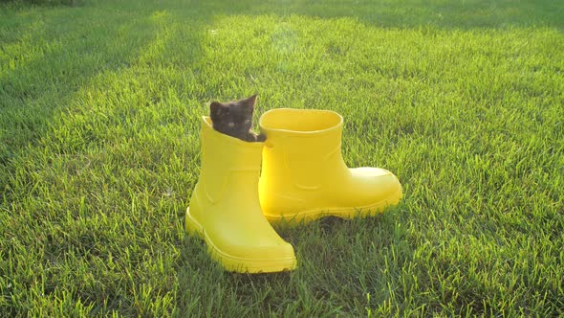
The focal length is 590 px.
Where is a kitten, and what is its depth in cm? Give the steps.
Position in the image: (235, 119)
Opposite edges: (210, 104), (266, 138)
Size in the image = sqrt((266 - 210)^2 + (138 - 104)^2) = 66 px
Physical size ≈ 11.3 cm
Distance from the camera = focal length * physical size / size in the image = 590 * 11.3 / 66 = 101.0 cm
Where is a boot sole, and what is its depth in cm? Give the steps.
Position in the image: (336, 212)
Opposite edges: (269, 221), (399, 202)
Size in the image = sqrt((399 - 269)^2 + (221 - 202)^2) = 131 px
Physical size ≈ 26.0 cm
Distance from the camera = focal length * physical size / size in the image = 590 * 26.0 / 131 = 117.1 cm
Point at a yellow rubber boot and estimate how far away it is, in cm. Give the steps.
Position in the image: (235, 207)
Opposite edges: (205, 117), (256, 272)
Size in the image = sqrt((256 - 205)^2 + (272 - 117)^2) = 163 px
Physical size ≈ 28.8 cm
Distance from the camera = focal length * physical size / size in the image = 590 * 28.8 / 163 = 104.2 cm
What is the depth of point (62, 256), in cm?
108.1
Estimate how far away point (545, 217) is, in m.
1.17
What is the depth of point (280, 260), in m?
1.01
